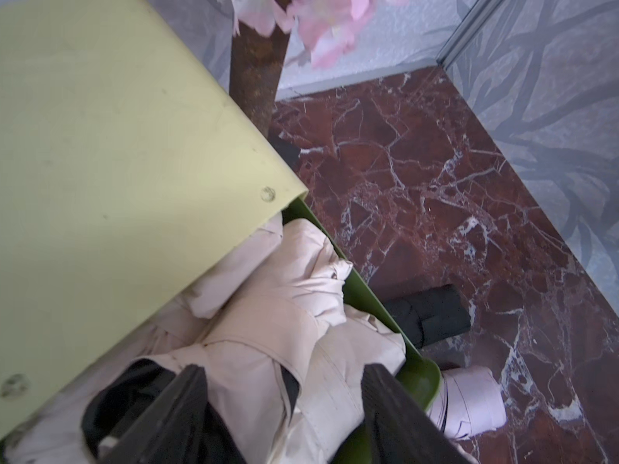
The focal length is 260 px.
[request] How far off is the spot at pixel <551, 243> from whoever took this picture, in centimetres? Digits only.
[reply] 54
[request] depth from camera for the spot at pixel <166, 118>
Give it in centimetres. Digits only.
[reply] 14
[request] So how far away from us is the spot at pixel <159, 222> in this picture, in centimetres? Digits only.
[reply] 13
[request] Tell me the distance between the spot at pixel <159, 222> and the spot at pixel <41, 44>. Give it in centimetres. Digits only.
[reply] 12
[request] Compute the depth of the spot at pixel <216, 229> in camera coordinates. Give it in centimetres. Digits only.
[reply] 14
[request] Find the distance between the spot at pixel <41, 44> and the camera. Give it in centimetres. Digits only.
[reply] 13
